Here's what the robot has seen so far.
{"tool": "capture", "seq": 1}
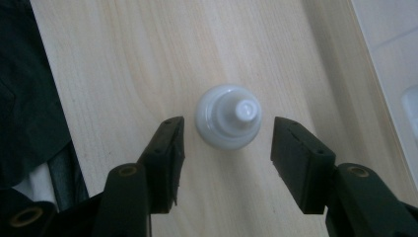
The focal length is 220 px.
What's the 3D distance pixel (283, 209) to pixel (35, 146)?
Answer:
Straight line: 22.0 cm.
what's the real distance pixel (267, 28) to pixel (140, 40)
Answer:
It's about 8.7 cm.
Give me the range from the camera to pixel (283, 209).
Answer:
It's roughly 14.6 cm from the lens.
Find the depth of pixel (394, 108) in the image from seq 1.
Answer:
It's 15.2 cm away.
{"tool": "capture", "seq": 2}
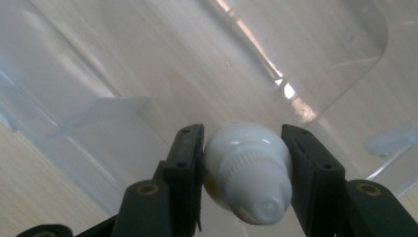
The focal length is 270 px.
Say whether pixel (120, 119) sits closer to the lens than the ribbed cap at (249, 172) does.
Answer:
no
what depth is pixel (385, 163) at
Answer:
19.6 cm or so.
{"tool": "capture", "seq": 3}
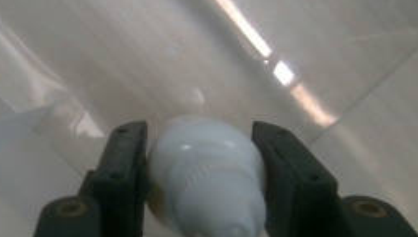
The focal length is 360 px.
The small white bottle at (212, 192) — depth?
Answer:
Somewhere near 7.3 cm.
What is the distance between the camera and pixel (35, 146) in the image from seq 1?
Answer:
19.5 cm from the camera.
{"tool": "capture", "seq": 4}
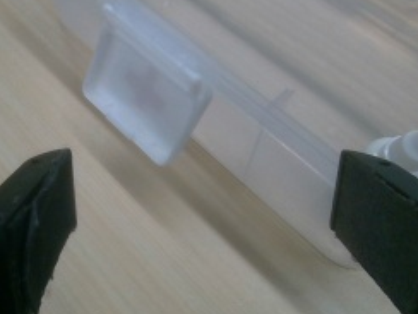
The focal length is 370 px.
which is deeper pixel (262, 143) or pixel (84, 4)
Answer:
Pixel (84, 4), by depth.
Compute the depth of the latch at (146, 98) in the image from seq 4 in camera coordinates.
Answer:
The camera is 19.0 cm from the latch at (146, 98) in the image from seq 4.
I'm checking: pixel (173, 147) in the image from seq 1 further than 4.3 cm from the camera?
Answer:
yes
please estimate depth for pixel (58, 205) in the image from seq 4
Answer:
Pixel (58, 205) in the image from seq 4 sits about 8.4 cm away.
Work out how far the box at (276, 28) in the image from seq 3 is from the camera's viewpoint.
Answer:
15.7 cm from the camera.
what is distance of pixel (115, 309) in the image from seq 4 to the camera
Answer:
Estimated at 21.3 cm.
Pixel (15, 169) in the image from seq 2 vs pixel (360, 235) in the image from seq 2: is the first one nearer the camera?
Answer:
no
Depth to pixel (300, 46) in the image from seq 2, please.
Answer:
18.6 cm from the camera.
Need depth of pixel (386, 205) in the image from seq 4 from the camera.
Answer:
Its depth is about 8.5 cm.
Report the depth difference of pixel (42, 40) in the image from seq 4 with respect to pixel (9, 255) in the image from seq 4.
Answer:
I'd say 21.4 cm.
